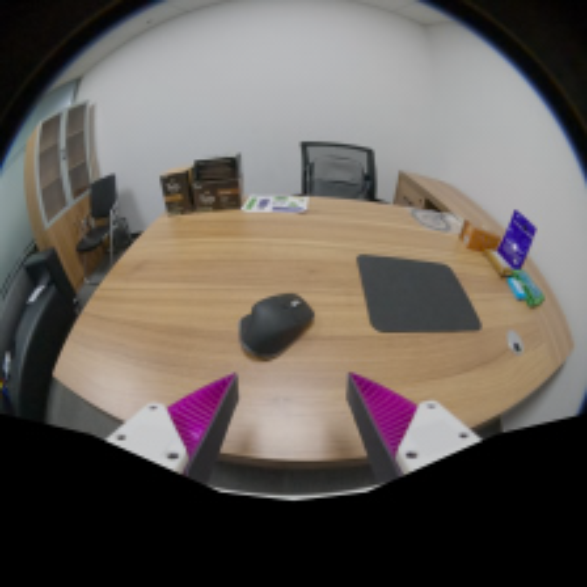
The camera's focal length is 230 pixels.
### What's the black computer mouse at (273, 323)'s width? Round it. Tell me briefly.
Looks like 3 in.

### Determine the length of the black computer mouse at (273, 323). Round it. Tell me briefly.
It's about 4 in long.

